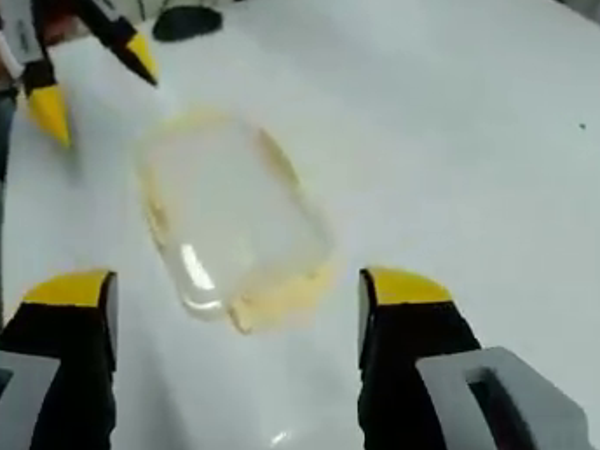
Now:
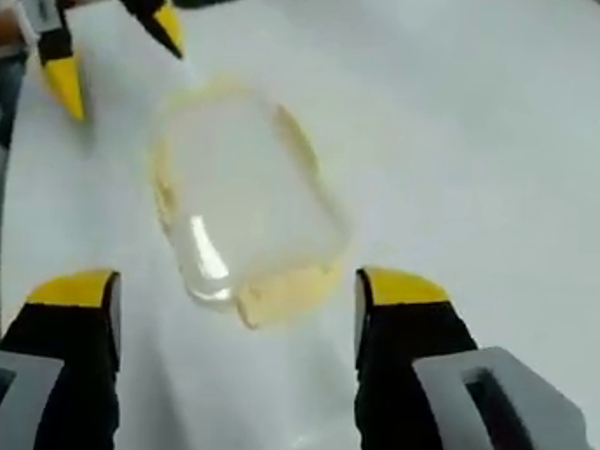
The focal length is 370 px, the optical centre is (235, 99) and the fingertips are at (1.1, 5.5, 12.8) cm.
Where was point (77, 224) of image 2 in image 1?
[71, 245]
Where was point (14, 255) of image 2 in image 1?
[13, 277]
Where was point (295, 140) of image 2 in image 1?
[277, 161]
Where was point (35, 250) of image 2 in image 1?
[32, 268]
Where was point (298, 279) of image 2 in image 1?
[286, 287]
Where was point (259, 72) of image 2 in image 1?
[237, 100]
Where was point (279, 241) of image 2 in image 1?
[266, 253]
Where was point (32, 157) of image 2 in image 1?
[25, 186]
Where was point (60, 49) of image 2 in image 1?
[43, 78]
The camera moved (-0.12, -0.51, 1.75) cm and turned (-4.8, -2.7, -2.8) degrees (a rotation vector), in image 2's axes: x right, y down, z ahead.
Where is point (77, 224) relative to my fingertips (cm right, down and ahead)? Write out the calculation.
Same point in image 1: (71, 245)
Lens distortion: too large to triangulate
Depth ≈ 22.9 cm
Right of the camera ≈ -10.9 cm
Down from the camera ≈ 8.6 cm
Offset = (right, down, depth) − fingertips = (-10.9, 8.6, 22.9) − (1.1, 5.5, 12.8) = (-12.0, 3.1, 10.1) cm
Is that point where the fingertips would close? no
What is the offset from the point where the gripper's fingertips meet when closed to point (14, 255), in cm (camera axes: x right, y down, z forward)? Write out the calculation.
Same point in image 1: (13, 277)
Lens distortion: too large to triangulate
Depth ≈ 20.5 cm
Right of the camera ≈ -15.2 cm
Down from the camera ≈ 10.8 cm
Offset = (right, down, depth) − fingertips = (-15.2, 10.8, 20.5) − (1.1, 5.5, 12.8) = (-16.3, 5.3, 7.7) cm
Is that point where the fingertips would close? no
